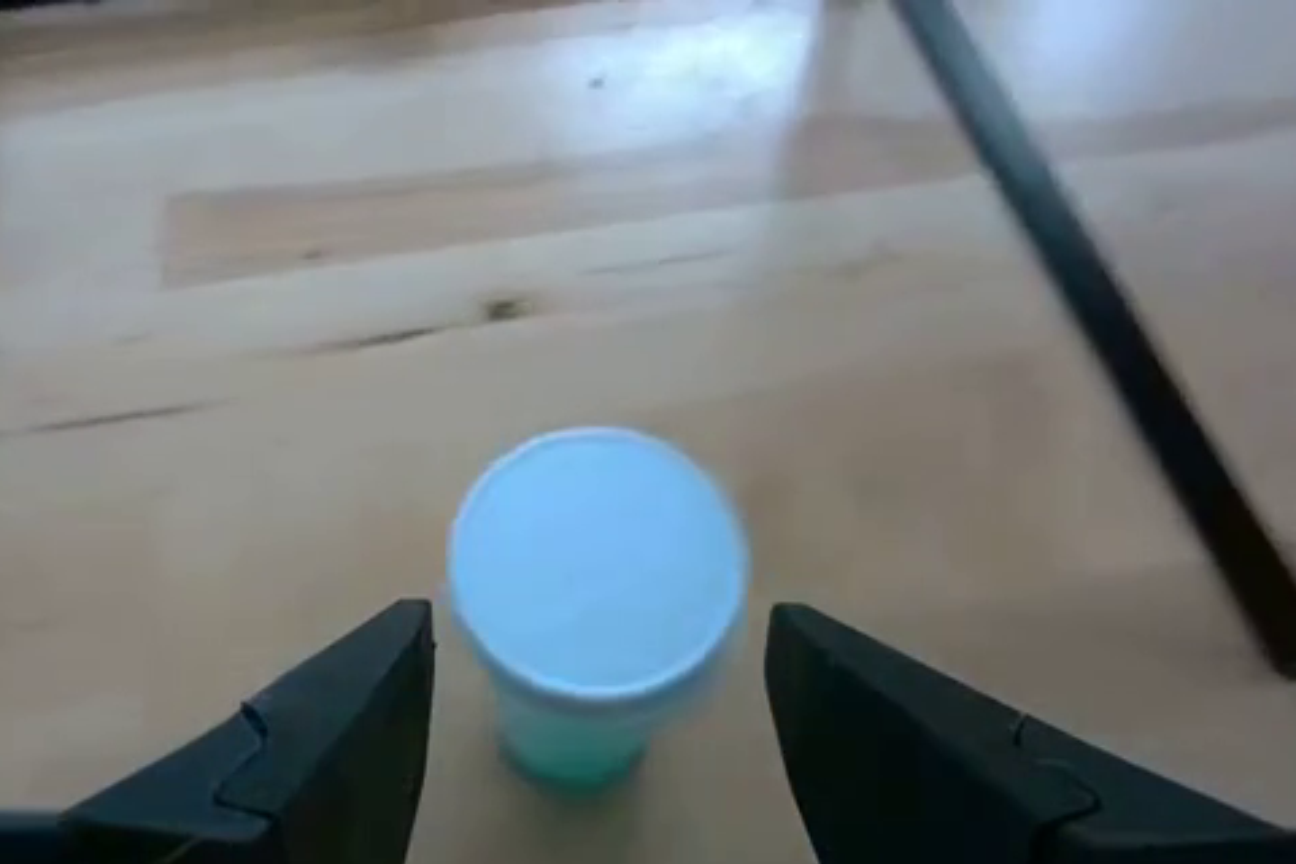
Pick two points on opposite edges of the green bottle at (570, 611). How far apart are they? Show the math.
Real size ≈ 2.5 cm
Opposite edges: (474, 649), (746, 545)
Size in the image = √((746 - 474)² + (649 - 545)²) = 291 px
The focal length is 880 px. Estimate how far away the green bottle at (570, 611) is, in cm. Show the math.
Distance from the camera = focal length · real size / size in the image = 880 · 2.5 / 291 = 7.6 cm
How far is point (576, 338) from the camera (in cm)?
16.5
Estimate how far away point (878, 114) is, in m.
0.189
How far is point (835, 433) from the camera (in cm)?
15.4
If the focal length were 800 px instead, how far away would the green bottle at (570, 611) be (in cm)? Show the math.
Distance from the camera = focal length · real size / size in the image = 800 · 2.5 / 291 = 6.9 cm
